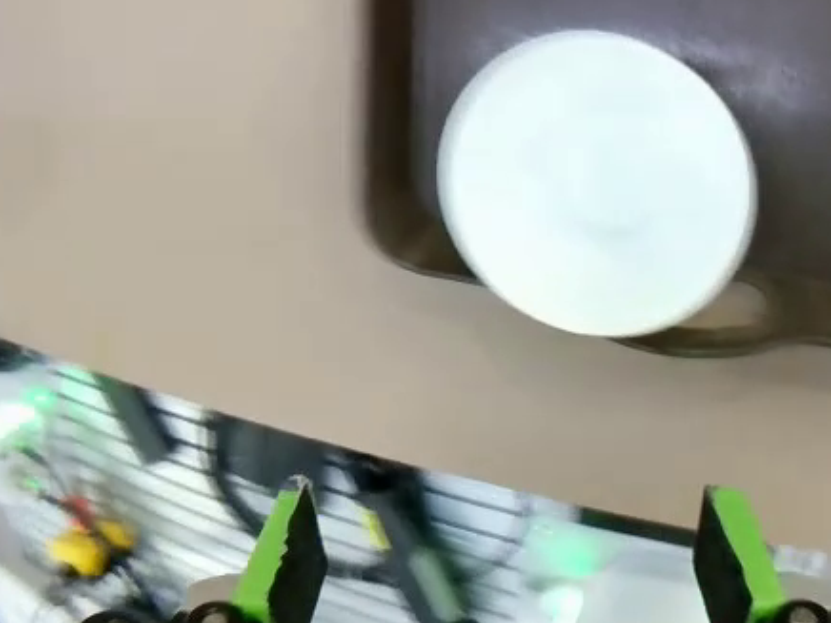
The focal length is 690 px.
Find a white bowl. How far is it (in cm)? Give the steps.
Pixel: (595, 172)
Endpoints: (439, 183), (753, 183)
Apparent size = 753 - 439 = 314 px
Actual size: about 11.8 cm
Distance from the camera = focal length * actual size / apparent size = 690 * 11.8 / 314 = 25.9 cm
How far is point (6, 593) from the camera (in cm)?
85.0
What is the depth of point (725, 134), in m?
0.23
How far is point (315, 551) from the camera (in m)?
0.13
